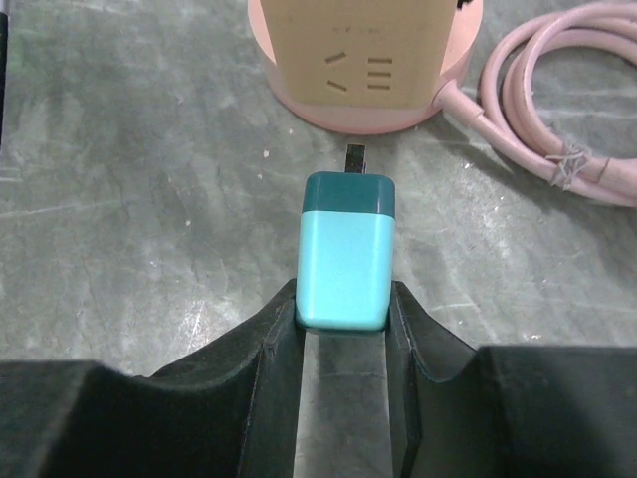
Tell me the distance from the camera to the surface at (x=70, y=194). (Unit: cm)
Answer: 19.9
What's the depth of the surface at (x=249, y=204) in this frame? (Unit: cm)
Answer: 18.8
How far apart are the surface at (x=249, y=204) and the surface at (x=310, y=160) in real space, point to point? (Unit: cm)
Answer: 3.3
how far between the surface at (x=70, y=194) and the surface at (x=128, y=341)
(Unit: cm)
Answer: 7.2
